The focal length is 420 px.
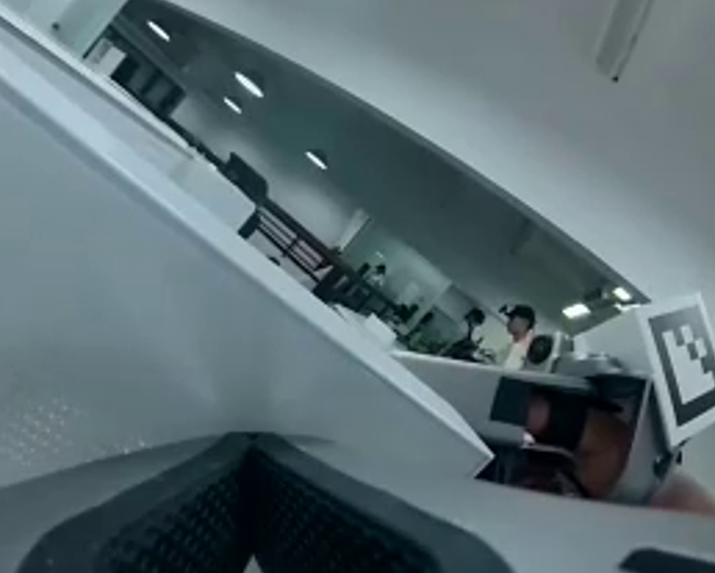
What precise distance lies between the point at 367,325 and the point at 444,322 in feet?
9.991

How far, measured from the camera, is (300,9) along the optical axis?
3.520 m

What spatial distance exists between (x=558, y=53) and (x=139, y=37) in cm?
494.5

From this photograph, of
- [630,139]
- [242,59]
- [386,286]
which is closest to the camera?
[630,139]

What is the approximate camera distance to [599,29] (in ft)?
9.266

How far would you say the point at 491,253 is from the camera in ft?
18.954

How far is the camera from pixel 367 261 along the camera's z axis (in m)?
6.227

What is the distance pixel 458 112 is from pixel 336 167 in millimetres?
2486

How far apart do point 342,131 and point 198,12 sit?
2.383 m

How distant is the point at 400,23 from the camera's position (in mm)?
3321

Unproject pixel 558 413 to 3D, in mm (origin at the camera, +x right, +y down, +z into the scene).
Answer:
(91, 58, 189)

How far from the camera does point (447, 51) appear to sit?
323.8 cm

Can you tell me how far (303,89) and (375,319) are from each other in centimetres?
339.1

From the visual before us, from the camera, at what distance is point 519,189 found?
3.129 metres

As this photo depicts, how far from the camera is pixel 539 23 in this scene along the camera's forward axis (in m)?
3.055

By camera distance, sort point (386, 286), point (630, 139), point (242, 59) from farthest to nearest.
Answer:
point (386, 286) → point (242, 59) → point (630, 139)

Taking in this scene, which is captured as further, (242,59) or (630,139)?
(242,59)

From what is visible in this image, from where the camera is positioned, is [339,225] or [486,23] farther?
[339,225]

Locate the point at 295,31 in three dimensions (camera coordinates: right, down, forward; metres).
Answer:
(-0.502, -2.425, 3.527)

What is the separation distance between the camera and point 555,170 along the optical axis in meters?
3.077

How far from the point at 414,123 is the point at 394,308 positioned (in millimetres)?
3240

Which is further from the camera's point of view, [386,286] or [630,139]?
[386,286]

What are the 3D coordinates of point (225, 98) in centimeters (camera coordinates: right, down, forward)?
(-174.0, -260.8, 518.7)
